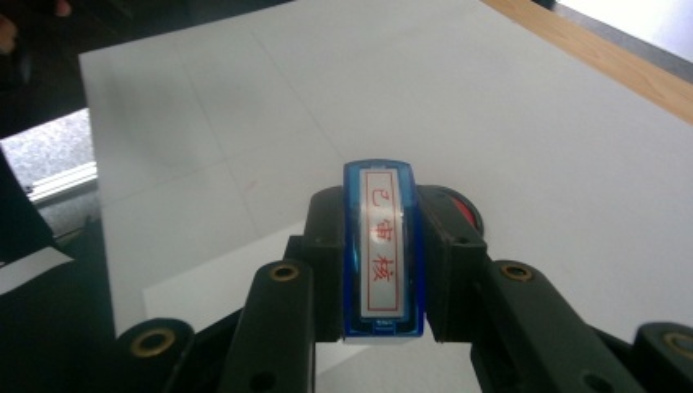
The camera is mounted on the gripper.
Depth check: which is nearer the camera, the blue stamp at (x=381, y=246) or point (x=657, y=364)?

point (x=657, y=364)

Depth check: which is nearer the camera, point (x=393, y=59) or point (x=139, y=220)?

point (x=139, y=220)

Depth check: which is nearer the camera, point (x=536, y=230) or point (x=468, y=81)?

point (x=536, y=230)

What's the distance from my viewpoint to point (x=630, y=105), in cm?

34.7

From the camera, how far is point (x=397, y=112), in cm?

35.0

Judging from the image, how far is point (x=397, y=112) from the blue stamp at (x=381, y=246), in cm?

28.9

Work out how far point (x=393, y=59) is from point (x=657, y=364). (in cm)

39.4

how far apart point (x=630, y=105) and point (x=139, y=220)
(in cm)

46.2

